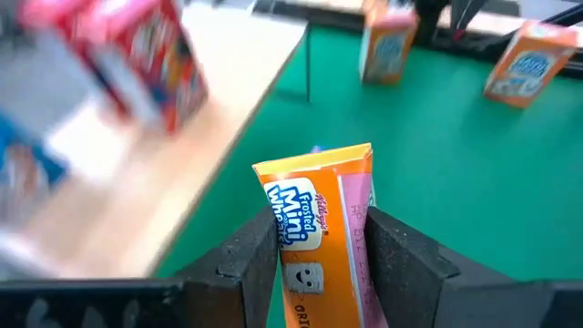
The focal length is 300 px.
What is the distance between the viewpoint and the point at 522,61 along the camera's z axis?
0.453 m

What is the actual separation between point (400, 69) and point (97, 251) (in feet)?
1.702

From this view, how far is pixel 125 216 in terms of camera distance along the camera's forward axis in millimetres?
262

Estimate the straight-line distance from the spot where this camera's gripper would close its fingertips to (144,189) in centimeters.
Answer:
22.6

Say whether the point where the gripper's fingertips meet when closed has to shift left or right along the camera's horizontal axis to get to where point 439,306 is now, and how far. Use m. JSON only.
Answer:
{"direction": "right", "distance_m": 0.019}

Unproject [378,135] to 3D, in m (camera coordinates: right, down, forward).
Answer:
(0.140, -0.052, 0.490)

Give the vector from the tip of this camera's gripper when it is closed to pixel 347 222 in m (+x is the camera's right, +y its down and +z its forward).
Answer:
(0.006, -0.002, -0.020)

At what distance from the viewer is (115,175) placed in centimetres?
28.7

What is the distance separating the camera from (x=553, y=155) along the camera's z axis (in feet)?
1.501

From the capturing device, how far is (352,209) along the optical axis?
0.091 m

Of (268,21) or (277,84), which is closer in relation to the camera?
(268,21)

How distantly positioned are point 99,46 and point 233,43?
19.1cm

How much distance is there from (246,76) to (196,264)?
0.326m

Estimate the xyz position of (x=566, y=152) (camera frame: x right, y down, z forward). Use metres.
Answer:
(0.429, -0.022, 0.460)

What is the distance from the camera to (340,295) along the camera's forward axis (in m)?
0.092

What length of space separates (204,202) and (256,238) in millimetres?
376

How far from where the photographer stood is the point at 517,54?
44.9 cm

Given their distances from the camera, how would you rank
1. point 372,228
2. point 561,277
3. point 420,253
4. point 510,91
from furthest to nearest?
point 510,91, point 561,277, point 372,228, point 420,253

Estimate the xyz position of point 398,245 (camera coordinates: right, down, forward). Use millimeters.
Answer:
(27, 20, 75)

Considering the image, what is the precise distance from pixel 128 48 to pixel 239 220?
254 millimetres

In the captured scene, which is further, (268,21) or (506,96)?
(506,96)

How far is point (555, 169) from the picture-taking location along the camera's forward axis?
0.444m

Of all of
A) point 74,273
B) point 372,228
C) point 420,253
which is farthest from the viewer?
point 74,273

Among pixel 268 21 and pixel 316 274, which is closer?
pixel 316 274

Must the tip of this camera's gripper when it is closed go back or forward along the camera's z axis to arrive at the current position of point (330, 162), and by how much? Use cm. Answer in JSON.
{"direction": "back", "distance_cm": 1.8}

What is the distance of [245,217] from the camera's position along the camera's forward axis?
16.39 inches

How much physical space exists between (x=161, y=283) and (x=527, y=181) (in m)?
0.539
